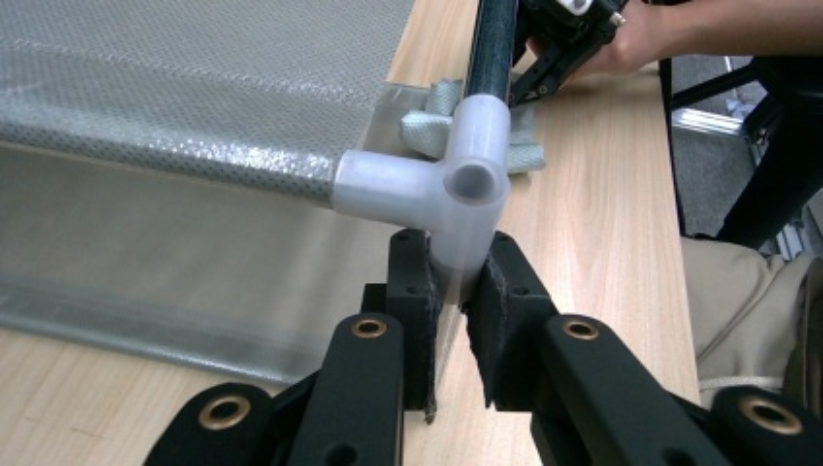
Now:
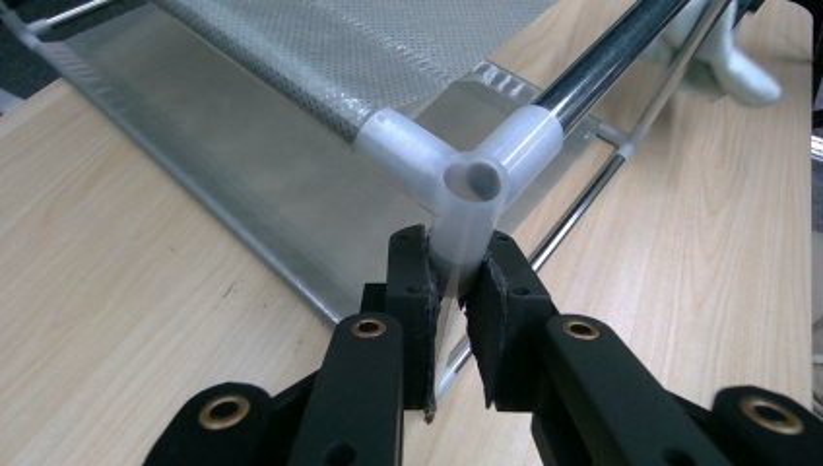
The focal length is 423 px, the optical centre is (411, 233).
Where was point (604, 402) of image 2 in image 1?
on the gripper
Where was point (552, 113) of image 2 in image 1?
moved
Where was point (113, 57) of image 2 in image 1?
out of view
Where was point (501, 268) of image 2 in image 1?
on the gripper
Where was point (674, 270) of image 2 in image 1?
hidden
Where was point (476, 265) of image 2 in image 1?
on the gripper
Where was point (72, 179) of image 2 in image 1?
out of view
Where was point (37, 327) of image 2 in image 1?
out of view
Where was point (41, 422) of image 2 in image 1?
out of view
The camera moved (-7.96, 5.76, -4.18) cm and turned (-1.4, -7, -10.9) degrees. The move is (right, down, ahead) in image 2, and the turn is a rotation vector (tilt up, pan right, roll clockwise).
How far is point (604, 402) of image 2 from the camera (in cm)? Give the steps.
Match in image 1: it moves with the camera, so can't triangulate
Estimated depth ~ 5.5 cm
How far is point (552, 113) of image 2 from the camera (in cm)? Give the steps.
Match in image 1: it moved, so can't triangulate
Estimated depth ~ 9.0 cm
